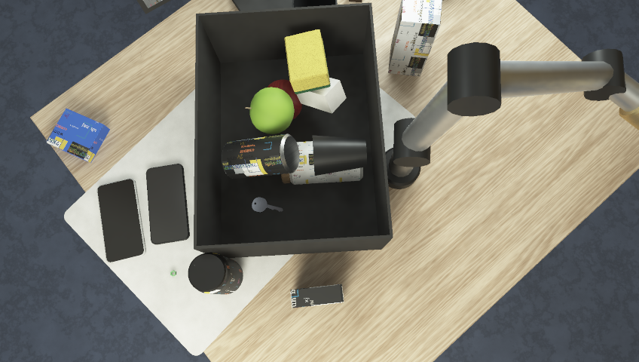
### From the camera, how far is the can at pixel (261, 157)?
around 78.6 cm

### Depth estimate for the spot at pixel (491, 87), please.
around 50.7 cm

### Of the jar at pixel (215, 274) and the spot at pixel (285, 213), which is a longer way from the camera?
the spot at pixel (285, 213)

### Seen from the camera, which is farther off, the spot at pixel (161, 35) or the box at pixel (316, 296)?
the spot at pixel (161, 35)

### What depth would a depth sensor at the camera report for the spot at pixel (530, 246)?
around 87.5 cm

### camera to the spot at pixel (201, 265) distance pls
around 74.0 cm

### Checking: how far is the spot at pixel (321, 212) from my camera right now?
around 89.7 cm

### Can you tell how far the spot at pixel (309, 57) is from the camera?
around 81.2 cm

